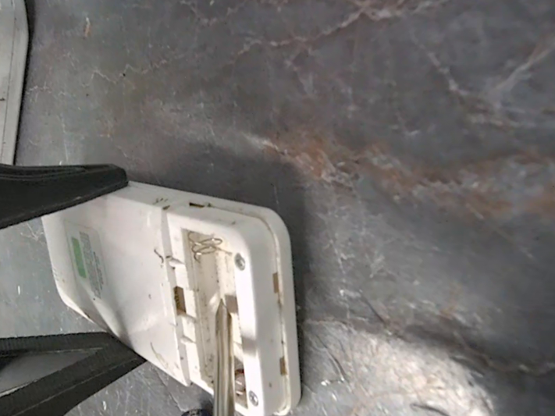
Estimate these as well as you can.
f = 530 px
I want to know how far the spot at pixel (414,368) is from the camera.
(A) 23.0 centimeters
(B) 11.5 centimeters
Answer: B
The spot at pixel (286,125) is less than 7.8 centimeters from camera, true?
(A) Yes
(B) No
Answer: B
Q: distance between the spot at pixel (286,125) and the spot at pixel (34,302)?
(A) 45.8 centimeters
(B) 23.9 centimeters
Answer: B
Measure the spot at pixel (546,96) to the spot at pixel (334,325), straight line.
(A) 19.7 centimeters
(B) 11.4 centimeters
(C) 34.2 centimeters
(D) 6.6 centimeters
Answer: D
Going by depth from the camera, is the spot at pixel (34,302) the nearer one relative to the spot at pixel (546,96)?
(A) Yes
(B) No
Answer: B
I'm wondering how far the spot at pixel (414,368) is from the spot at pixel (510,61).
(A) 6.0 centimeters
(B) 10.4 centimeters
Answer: A
